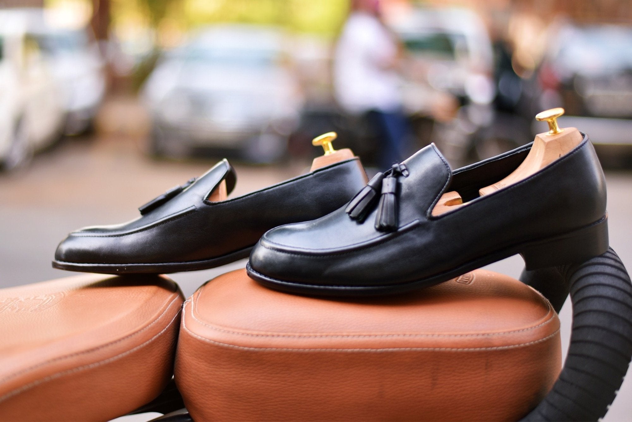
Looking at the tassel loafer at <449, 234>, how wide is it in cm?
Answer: 10.0 cm
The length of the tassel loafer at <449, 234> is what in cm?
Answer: 27.8 cm
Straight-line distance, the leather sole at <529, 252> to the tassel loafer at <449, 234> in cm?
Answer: 7.0 cm
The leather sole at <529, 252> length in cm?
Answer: 27.7 cm
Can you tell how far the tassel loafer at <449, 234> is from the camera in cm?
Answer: 66.0 cm
